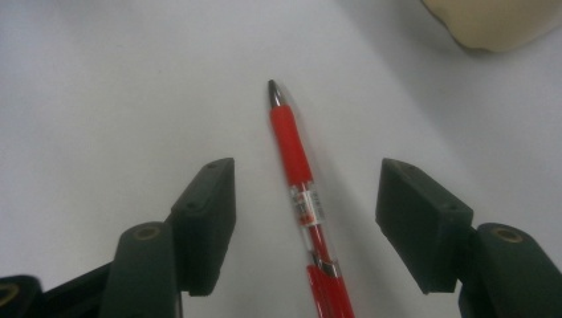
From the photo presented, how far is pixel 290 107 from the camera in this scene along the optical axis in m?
0.15

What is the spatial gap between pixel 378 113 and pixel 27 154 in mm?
193

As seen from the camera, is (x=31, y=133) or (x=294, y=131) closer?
(x=294, y=131)

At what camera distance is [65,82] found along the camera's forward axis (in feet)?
0.55

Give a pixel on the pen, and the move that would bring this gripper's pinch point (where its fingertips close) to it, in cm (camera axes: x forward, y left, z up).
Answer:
(292, 147), offset (2.4, 0.3, 1.2)

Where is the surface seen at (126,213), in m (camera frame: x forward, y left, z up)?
(0.148, 0.080, -0.029)

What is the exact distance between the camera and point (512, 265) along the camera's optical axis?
55 millimetres

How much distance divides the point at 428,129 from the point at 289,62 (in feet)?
0.26

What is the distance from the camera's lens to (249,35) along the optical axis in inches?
6.32

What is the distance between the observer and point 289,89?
5.99 inches

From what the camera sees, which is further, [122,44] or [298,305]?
[122,44]

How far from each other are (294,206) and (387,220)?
54 millimetres

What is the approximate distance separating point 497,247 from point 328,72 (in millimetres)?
114

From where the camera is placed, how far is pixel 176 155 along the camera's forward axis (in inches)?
5.97

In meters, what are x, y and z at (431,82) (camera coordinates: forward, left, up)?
(0.145, -0.077, 0.039)

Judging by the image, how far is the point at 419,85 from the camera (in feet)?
0.48

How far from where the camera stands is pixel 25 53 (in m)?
0.17
